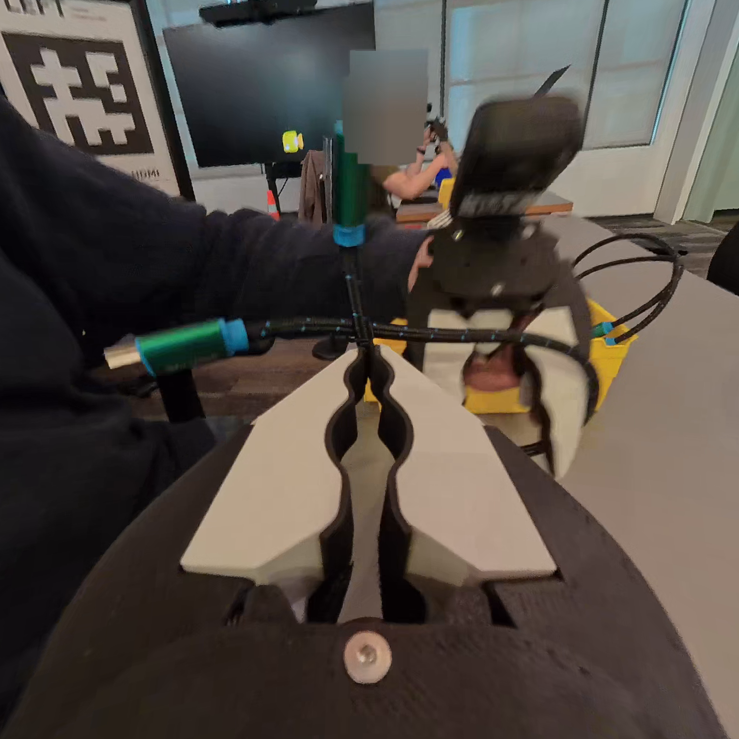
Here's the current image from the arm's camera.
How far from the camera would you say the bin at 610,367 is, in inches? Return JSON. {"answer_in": 17}
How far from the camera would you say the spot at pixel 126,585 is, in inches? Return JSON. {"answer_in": 2}
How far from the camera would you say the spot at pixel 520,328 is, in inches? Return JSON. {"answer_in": 9}
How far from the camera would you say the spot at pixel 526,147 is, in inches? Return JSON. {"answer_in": 6}
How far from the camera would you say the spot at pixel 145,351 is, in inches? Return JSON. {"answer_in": 5}
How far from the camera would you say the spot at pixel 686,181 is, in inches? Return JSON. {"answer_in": 166}
